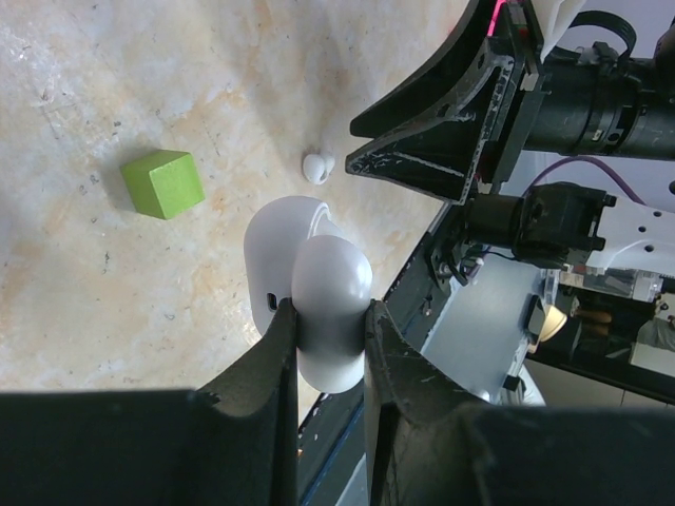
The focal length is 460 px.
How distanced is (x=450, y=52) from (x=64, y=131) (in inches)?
8.39

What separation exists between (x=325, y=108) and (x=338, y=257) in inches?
9.05

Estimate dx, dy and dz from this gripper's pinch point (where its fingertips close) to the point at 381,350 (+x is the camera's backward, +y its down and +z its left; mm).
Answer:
(46, 3, -10)

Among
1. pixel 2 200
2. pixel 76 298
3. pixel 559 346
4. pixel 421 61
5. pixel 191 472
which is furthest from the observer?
pixel 559 346

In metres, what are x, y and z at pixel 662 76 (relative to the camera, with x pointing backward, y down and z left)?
(-0.231, -0.090, -0.166)

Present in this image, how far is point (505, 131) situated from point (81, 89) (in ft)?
0.706

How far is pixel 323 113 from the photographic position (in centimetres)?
32.7

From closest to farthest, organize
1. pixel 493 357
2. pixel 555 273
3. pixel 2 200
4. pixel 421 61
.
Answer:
1. pixel 2 200
2. pixel 421 61
3. pixel 493 357
4. pixel 555 273

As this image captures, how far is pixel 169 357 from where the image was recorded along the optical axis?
0.870ft

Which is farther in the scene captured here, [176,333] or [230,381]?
[176,333]

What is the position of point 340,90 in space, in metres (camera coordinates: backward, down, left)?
(-0.338, -0.121, -0.002)

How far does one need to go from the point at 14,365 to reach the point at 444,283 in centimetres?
44.2

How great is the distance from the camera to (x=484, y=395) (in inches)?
31.79

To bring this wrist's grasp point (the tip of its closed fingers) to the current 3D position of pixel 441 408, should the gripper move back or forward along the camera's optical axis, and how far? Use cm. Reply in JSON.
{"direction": "back", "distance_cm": 7.8}

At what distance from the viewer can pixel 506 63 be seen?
0.221 metres

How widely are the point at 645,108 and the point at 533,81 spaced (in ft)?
0.254

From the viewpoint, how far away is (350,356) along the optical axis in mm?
137

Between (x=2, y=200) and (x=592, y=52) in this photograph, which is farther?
(x=592, y=52)

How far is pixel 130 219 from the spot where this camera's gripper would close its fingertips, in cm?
13.6

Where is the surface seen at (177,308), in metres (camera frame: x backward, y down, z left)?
(-0.264, 0.032, 0.093)

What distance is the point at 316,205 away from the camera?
14.3cm

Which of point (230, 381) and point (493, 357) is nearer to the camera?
point (230, 381)

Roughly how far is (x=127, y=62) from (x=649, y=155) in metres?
0.289

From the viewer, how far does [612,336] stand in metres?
4.176

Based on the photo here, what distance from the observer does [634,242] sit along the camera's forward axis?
0.433m

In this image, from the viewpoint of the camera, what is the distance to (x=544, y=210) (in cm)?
47.8

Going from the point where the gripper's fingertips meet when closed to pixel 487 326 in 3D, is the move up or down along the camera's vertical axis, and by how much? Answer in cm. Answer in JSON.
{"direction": "down", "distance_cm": 10.0}
